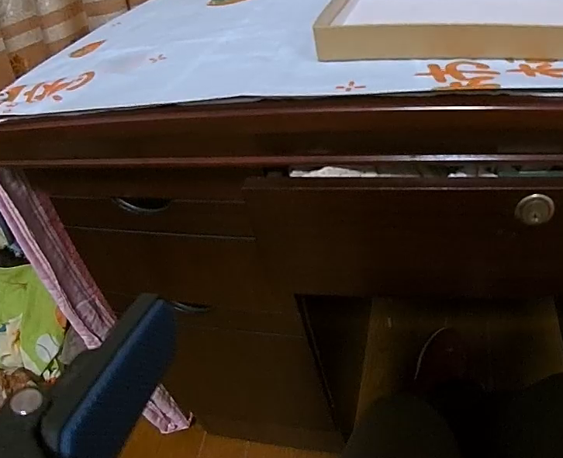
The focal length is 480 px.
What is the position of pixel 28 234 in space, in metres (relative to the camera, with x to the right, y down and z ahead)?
(-0.347, 0.018, 0.581)

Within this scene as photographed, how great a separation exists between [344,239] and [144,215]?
0.235 metres

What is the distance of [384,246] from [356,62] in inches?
5.93

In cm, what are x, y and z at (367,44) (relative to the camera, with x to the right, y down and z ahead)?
(6.6, -14.7, 35.6)

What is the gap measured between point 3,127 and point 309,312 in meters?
0.392

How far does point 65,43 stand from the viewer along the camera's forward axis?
0.926 meters

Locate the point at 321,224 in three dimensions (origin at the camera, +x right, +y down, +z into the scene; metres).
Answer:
(0.032, -0.003, 0.376)

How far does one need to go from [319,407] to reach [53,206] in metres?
0.484

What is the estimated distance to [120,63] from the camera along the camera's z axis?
0.478 m

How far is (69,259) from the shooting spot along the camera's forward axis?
2.115ft

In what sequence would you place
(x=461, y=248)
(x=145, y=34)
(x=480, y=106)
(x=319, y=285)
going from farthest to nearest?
(x=145, y=34) > (x=319, y=285) > (x=461, y=248) > (x=480, y=106)

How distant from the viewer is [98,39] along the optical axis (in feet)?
1.954

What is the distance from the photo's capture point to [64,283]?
0.652 metres

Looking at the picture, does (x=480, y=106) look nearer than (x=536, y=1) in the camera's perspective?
Yes

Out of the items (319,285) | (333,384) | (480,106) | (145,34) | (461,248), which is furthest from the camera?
(333,384)

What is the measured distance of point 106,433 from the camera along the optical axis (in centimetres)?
8.2

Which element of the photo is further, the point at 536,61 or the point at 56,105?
the point at 56,105

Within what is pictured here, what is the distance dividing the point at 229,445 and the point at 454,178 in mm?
785

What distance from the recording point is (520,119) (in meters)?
0.279

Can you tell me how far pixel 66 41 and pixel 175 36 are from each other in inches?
22.17

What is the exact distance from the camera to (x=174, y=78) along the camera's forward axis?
0.404 meters

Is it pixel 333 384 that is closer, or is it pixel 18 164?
pixel 18 164

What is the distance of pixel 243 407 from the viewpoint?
0.777 meters
